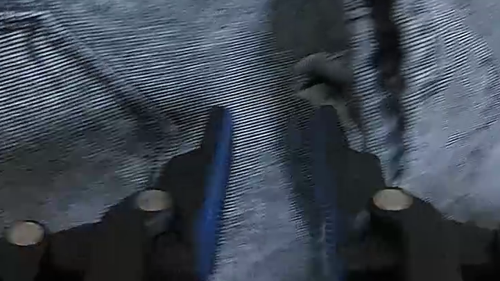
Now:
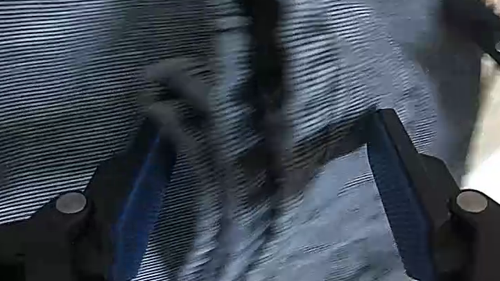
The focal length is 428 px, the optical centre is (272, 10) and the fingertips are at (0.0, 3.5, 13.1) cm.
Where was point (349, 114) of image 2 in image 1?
[446, 77]
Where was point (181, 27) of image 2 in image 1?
[317, 32]
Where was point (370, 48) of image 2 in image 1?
[454, 32]
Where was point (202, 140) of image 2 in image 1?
[345, 103]
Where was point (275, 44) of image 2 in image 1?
[389, 29]
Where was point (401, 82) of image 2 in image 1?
[480, 55]
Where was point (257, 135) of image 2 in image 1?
[386, 91]
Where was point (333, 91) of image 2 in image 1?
[433, 60]
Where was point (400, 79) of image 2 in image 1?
[479, 58]
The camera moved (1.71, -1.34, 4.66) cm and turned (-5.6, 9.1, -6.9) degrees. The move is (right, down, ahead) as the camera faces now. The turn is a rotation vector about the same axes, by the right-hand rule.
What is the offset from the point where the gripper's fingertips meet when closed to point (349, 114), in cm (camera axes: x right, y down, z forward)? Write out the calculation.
Same point in image 1: (446, 77)
Lens distortion: large, but it has little effect on this depth
With the camera's turn undone = (446, 77) rotated by (5.6, -9.1, 6.9) degrees = (363, 48)
Parallax in y = 48 - 114 = -66 px
Pixels from centre = 48 - 10 = 38 px
Depth = (focal length · move down - pixels from centre · move ahead) / parallax = (428 · (-1.34) - 38 · 4.66) / (-66) = (-573.52 - 177.08) / (-66) = -750.6 / (-66) = 11.4 cm
Right of the camera = (x - centre x) · depth / focal length = (349 - 272) · 11.4 / 428 = 2.1 cm
Down from the camera = (y - centre y) · depth / focal length = (114 - 10) · 11.4 / 428 = 2.8 cm
From the fingertips = (right, down, depth) - fingertips = (2.1, 2.8, 11.4) - (0.0, 3.5, 13.1) = (2.1, -0.7, -1.7) cm
Would the fingertips close on that exact spot? maybe
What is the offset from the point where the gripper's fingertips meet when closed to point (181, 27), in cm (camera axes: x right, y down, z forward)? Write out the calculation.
Same point in image 1: (317, 32)
Lens distortion: small
With the camera's turn undone = (317, 32) rotated by (5.6, -9.1, 6.9) degrees = (249, -9)
Parallax in x = 249 - 181 = 68 px
Pixels from centre = 249 - 272 = -23 px
Depth = (focal length · move right - pixels from centre · move ahead) / parallax = (428 · 1.71 - (-23) · 4.66) / 68 = (731.88 - (-107.18)) / 68 = 839.06 / 68 = 12.3 cm
Right of the camera = (x - centre x) · depth / focal length = (181 - 272) · 12.3 / 428 = -2.6 cm
Down from the camera = (y - centre y) · depth / focal length = (27 - 10) · 12.3 / 428 = 0.5 cm
From the fingertips = (right, down, depth) - fingertips = (-2.6, 0.5, 12.3) - (0.0, 3.5, 13.1) = (-2.6, -3.0, -0.8) cm
Would the fingertips close on that exact spot? no
